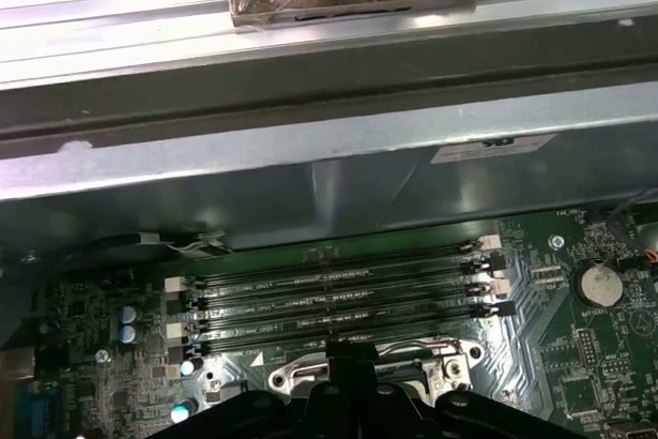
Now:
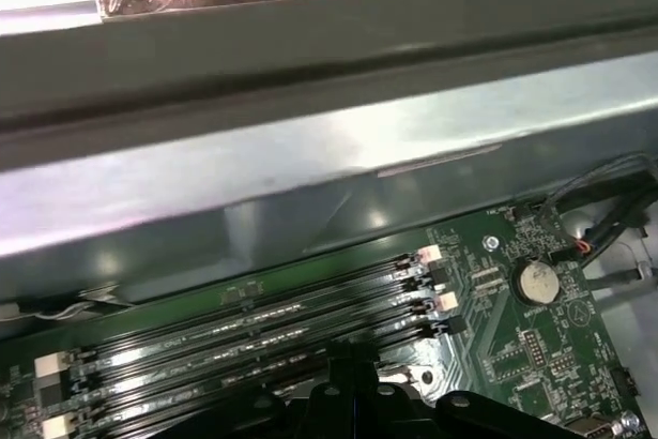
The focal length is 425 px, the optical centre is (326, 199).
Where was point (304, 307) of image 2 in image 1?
[372, 274]
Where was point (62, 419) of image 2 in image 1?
[180, 325]
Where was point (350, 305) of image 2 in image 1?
[412, 278]
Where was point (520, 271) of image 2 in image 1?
[583, 272]
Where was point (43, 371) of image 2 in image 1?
[169, 288]
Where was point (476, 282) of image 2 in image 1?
[536, 276]
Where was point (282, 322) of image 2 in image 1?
[353, 283]
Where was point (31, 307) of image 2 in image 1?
[167, 239]
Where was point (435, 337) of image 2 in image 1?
[487, 318]
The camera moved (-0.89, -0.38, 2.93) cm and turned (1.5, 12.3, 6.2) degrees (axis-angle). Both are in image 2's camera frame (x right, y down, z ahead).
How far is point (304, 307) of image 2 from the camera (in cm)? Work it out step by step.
Match in image 1: (372, 274)
Lens distortion: small
Corrected for the turn = (372, 274) rotated by (-1.5, -12.3, -6.2) degrees = (289, 285)
Disparity in y = 285 - 307 = -22 px
Pixels from centre = 285 - 199 = 86 px
Depth = (focal length * move down - pixels from centre * move ahead) / disparity = (425 * (-0.38) - 86 * 2.93) / (-22) = (-161.5 - 251.98) / (-22) = -413.48 / (-22) = 18.8 cm
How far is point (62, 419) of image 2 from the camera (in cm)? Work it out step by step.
Match in image 1: (180, 325)
Lens distortion: small
Corrected for the turn = (180, 325) rotated by (-1.5, -12.3, -6.2) degrees = (84, 373)
Disparity in y = 373 - 419 = -46 px
Pixels from centre = 373 - 199 = 174 px
Depth = (focal length * move down - pixels from centre * move ahead) / disparity = (425 * (-0.38) - 174 * 2.93) / (-46) = (-161.5 - 509.82) / (-46) = -671.32 / (-46) = 14.6 cm
